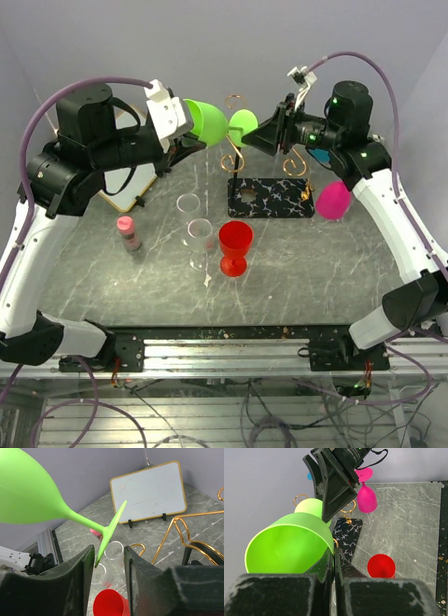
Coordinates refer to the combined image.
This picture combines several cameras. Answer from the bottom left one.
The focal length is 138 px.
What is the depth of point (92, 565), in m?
0.14
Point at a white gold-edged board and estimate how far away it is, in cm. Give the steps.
Position in the image: (149, 492)
Edge pixels: (112, 499), (183, 485)
Apparent size = √((183 − 112)² + (499 − 485)²) = 72 px
True size ≈ 30.2 cm
Distance = focal length × true size ÷ apparent size = 138 × 30.2 ÷ 72 = 57.9 cm
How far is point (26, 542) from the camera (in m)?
0.84
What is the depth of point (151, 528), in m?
0.59
